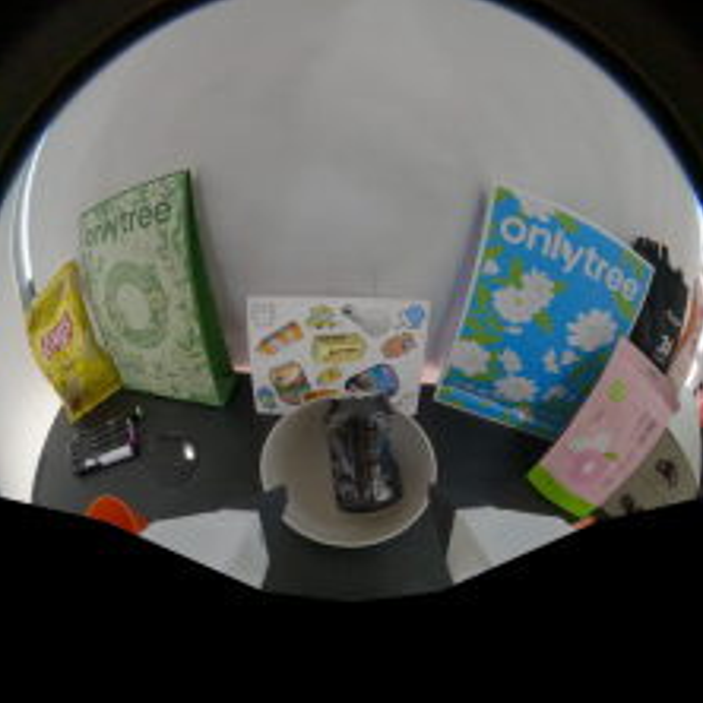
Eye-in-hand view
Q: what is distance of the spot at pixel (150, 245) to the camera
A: That's 21.3 cm.
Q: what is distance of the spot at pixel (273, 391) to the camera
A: That's 32.5 cm.
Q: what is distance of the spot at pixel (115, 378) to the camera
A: That's 32.2 cm.
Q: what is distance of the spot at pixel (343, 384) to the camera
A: That's 32.6 cm.
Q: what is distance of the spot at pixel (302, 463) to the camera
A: That's 25.6 cm.
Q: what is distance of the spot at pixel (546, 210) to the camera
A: That's 17.2 cm.
